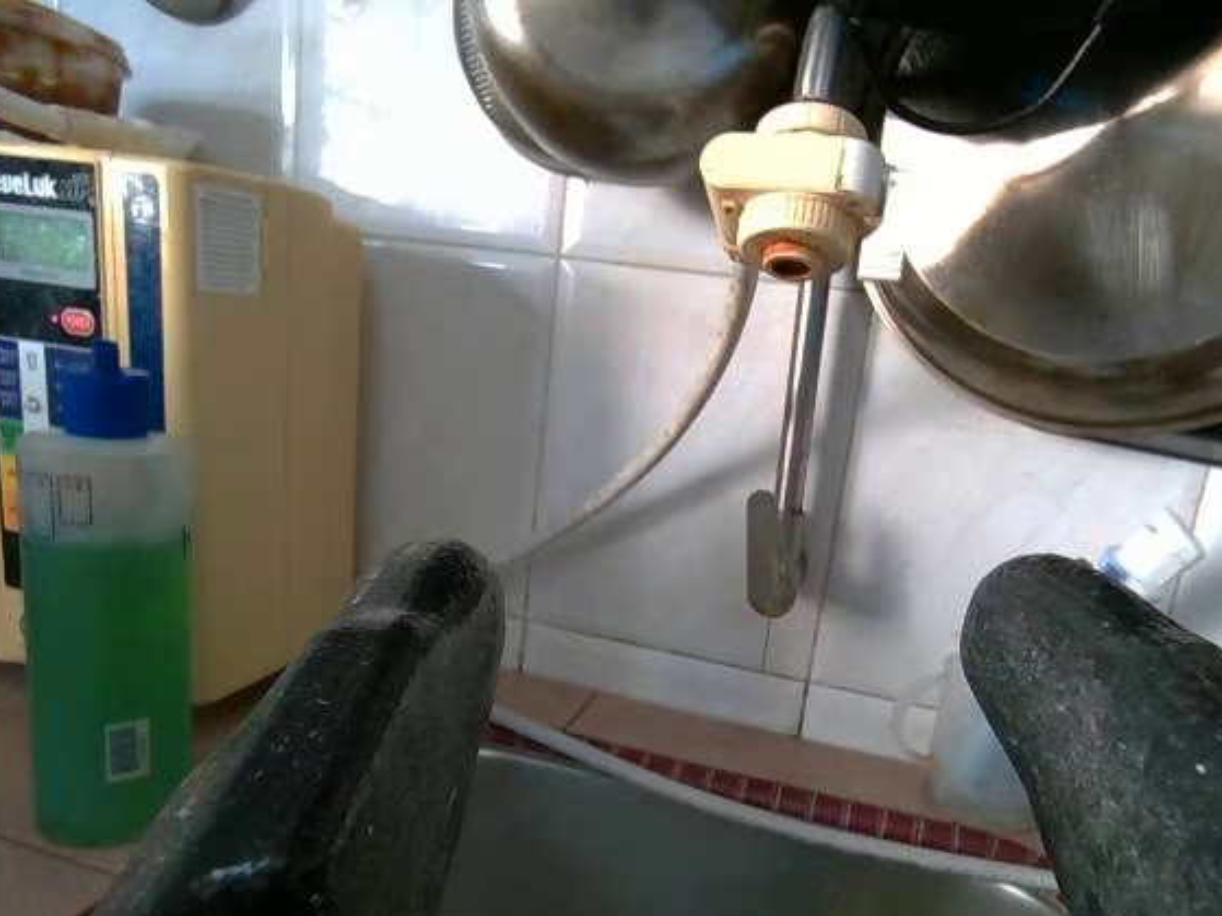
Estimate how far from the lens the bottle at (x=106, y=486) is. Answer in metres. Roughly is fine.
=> 0.34 metres
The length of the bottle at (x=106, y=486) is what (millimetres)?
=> 211 millimetres
